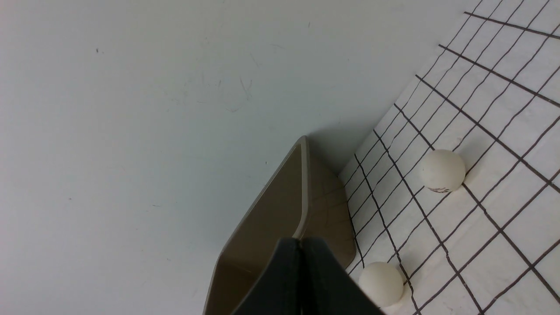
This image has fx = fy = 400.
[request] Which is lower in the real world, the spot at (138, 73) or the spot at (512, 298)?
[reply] The spot at (512, 298) is lower.
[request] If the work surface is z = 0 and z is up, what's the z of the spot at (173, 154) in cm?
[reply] It's 24.1 cm up.
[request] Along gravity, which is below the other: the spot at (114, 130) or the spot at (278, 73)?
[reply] The spot at (278, 73) is lower.
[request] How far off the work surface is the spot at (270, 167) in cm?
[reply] Its height is 10.0 cm.
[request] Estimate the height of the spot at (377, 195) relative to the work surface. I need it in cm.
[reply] It's 0.0 cm up.
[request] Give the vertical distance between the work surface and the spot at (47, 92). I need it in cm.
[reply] Its height is 43.6 cm.
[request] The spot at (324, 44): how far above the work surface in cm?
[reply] Its height is 13.1 cm.
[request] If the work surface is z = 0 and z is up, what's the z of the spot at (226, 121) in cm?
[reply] Its height is 19.6 cm.
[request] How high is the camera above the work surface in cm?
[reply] The camera is at 23.5 cm.
